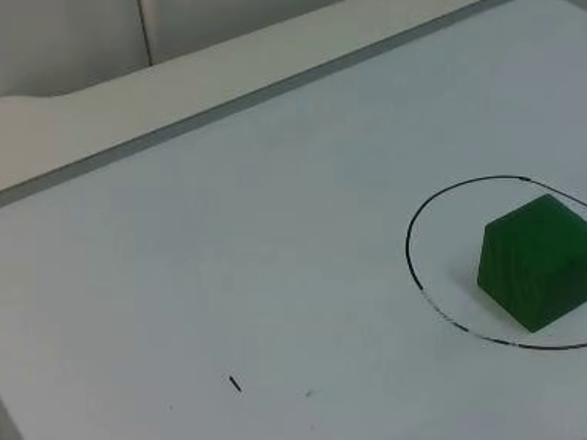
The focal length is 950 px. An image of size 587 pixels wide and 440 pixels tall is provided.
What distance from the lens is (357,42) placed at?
0.78 meters

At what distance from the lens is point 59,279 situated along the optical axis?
1.899 ft

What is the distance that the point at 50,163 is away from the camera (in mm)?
674

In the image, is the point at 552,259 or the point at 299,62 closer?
the point at 552,259

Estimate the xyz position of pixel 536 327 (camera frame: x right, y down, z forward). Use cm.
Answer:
(13.4, 5.9, 51.7)

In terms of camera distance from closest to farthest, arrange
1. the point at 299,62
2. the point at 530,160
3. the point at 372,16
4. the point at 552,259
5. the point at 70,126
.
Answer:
the point at 552,259 → the point at 530,160 → the point at 70,126 → the point at 299,62 → the point at 372,16

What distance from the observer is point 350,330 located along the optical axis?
0.53m

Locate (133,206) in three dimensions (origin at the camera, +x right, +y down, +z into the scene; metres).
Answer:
(-0.104, -0.009, 0.627)

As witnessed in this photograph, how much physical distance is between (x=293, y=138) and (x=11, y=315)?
230 mm

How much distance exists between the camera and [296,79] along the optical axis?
2.414 ft

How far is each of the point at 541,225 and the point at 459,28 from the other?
1.032 feet

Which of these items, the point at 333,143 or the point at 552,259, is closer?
the point at 552,259

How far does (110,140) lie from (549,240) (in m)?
0.34

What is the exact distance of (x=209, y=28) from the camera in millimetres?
820

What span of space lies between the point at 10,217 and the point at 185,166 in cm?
11.8

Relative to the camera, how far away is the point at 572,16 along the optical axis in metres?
0.79

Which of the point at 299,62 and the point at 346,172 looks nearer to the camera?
the point at 346,172

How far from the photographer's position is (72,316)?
1.819 feet

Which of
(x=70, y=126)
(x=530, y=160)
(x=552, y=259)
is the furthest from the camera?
(x=70, y=126)

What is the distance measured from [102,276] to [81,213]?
65mm

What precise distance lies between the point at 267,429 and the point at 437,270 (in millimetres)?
149

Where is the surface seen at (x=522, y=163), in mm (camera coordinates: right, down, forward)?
(156, -39, 640)

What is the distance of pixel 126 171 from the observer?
657mm
